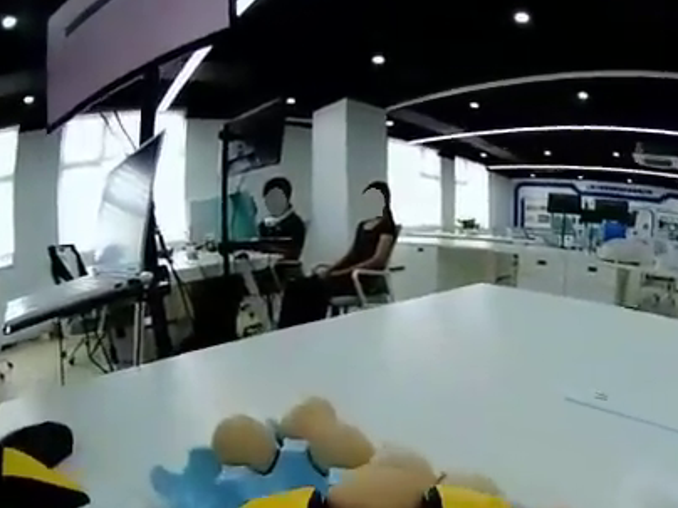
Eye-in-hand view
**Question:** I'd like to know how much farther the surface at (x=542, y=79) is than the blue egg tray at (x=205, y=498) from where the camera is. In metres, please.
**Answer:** 3.01

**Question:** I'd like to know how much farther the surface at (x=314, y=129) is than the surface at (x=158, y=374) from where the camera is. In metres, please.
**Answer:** 4.33

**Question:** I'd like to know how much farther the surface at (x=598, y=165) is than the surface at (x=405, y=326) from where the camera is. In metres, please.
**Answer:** 4.60

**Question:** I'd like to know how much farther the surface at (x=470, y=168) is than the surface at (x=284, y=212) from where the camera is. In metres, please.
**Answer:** 3.34

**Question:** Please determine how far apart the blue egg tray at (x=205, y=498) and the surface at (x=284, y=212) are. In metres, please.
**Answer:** 2.72

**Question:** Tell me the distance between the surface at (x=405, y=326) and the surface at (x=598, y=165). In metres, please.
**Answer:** 6.81

